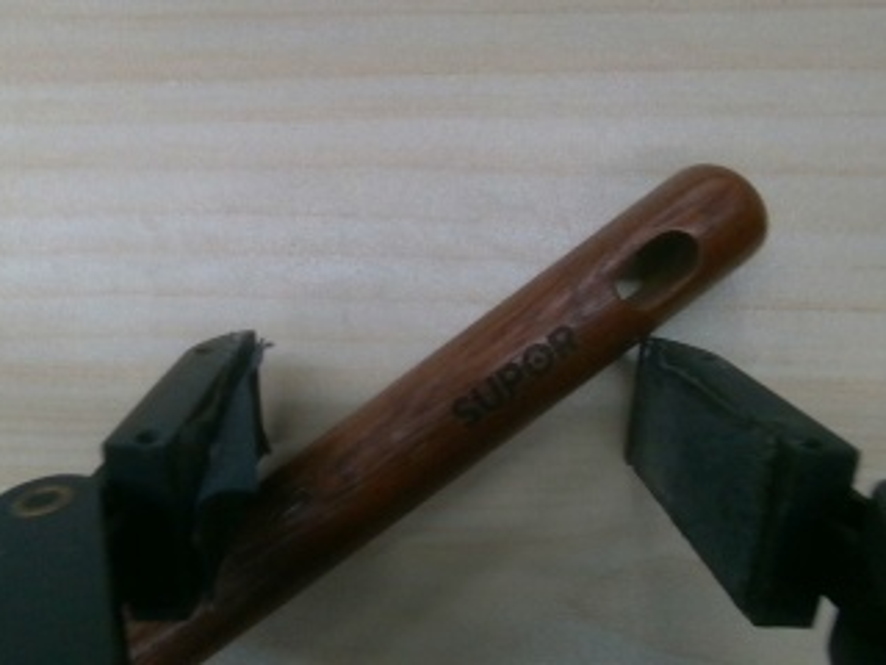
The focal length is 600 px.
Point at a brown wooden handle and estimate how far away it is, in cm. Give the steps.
Position in the image: (527, 353)
Edges: (408, 374), (471, 461)
Size in the image = sqrt((471 - 408)^2 + (461 - 374)^2) = 107 px
Actual size ≈ 1.6 cm
Depth = focal length * actual size / size in the image = 600 * 1.6 / 107 = 9.0 cm
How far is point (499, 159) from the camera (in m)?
0.118
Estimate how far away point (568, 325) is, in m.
0.085
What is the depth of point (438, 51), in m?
0.119
